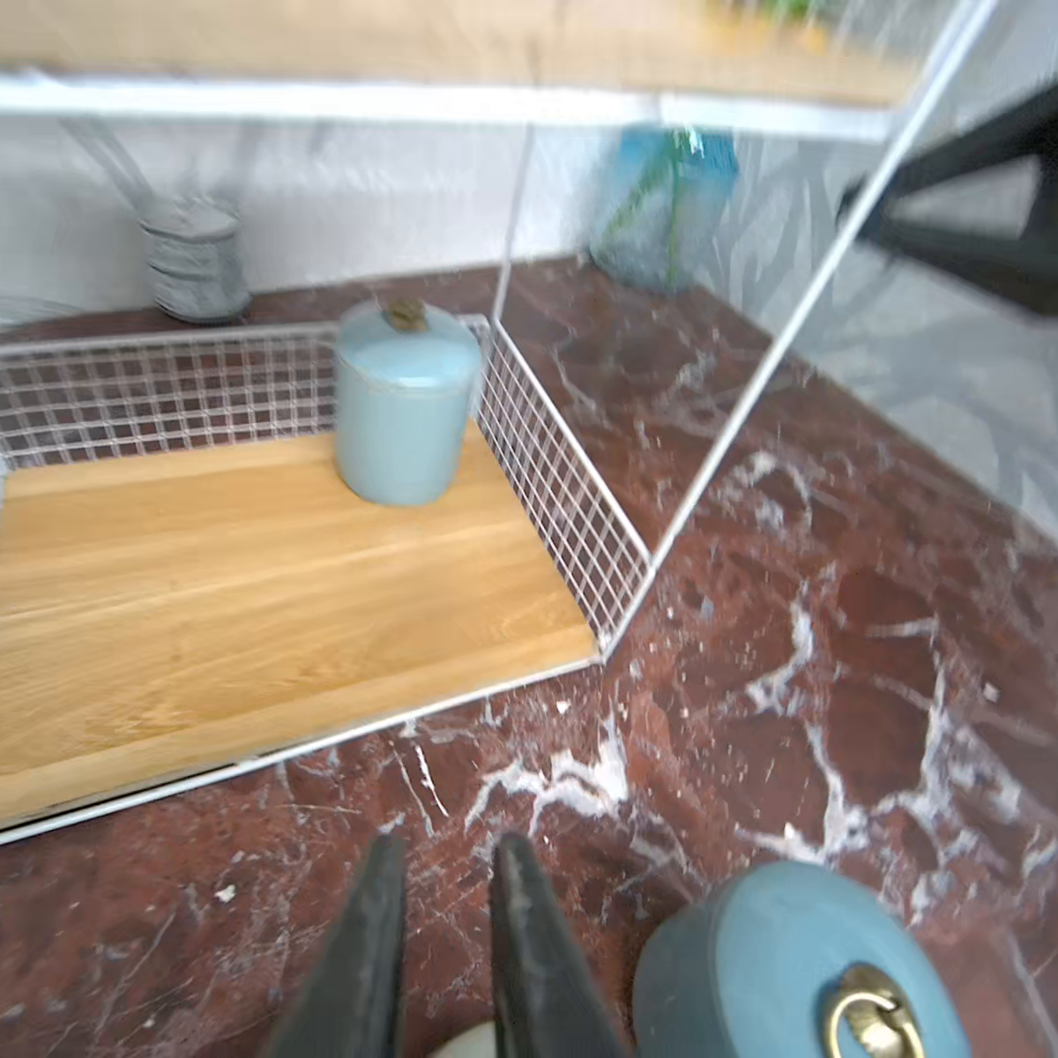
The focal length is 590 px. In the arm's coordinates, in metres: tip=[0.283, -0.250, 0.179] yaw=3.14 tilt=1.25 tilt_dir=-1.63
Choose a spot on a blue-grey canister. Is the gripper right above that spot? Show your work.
Blue-grey canister: pixel (796, 970)
Spot straight below the gripper: (372, 1023)
Offset right in the image ≈ 0.116 m
Offset up in the image ≈ 0.003 m
Image right, in the arm's axes = (cos(yaw), sin(yaw)) = (cos(3.14), sin(3.14)) = (-1.000, 0.002)
Image up, in the arm's axes = (-sin(yaw), cos(yaw)) = (-0.002, -1.000)
Move = offset right × image right + offset up × image up = 0.116 × (-1.000, 0.002) + 0.003 × (-0.002, -1.000) = (-0.116, -0.003) m
Target = tip + move = (0.283, -0.250) + (-0.116, -0.003) = (0.167, -0.253) m
Length of the move = √((-0.116)² + (-0.003)²) = 0.116 m
Lined up (within 0.02 m)? 0.116 ≥ 0.02, so no
